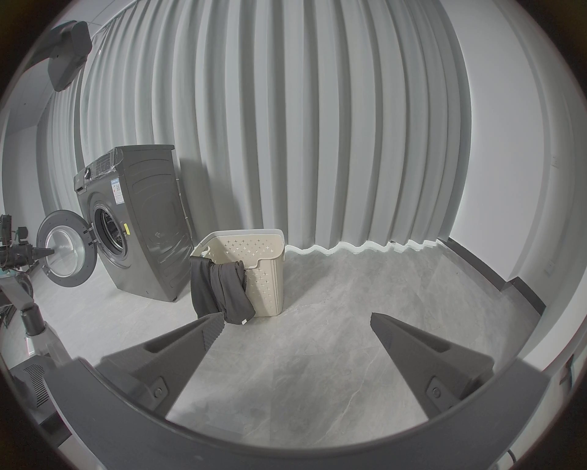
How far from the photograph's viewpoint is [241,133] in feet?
2.73

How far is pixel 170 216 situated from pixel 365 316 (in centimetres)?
117.1

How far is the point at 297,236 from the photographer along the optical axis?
3.882 feet

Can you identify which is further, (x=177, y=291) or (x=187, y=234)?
(x=187, y=234)

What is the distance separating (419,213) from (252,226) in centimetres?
135.5

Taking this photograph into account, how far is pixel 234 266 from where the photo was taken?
0.53 meters

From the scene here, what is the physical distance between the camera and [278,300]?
66.9 cm

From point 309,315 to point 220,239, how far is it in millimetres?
584

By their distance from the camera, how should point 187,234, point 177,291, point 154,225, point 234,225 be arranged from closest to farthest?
point 154,225 < point 177,291 < point 187,234 < point 234,225

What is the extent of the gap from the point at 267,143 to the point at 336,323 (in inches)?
41.28

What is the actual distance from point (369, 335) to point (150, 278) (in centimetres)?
111.8

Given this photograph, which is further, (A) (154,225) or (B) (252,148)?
(B) (252,148)

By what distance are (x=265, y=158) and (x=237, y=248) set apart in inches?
22.61

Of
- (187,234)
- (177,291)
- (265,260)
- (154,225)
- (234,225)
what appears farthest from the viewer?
(234,225)

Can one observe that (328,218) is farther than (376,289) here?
Yes

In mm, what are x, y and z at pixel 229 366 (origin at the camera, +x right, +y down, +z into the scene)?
(-252, 517, 484)

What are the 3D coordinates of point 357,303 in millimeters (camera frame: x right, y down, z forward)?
(334, 361, 762)

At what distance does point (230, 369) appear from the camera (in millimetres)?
471

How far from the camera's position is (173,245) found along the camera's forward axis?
79.3 cm

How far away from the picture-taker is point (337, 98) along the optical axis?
747 millimetres

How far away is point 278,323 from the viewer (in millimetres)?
678

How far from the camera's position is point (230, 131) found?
34.70 inches

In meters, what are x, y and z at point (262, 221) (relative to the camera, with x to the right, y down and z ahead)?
(-0.231, -0.095, 1.180)
